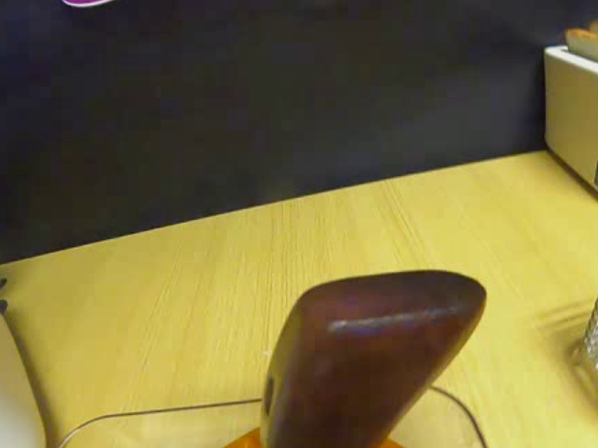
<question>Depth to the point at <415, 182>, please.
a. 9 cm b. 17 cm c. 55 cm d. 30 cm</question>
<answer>c</answer>
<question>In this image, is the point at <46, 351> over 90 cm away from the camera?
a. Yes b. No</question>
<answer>b</answer>
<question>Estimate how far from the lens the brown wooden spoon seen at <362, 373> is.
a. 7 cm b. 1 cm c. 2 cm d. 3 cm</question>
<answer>a</answer>
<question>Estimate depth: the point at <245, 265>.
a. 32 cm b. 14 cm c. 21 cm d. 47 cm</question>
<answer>d</answer>
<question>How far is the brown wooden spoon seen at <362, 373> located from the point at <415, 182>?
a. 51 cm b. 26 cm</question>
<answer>a</answer>
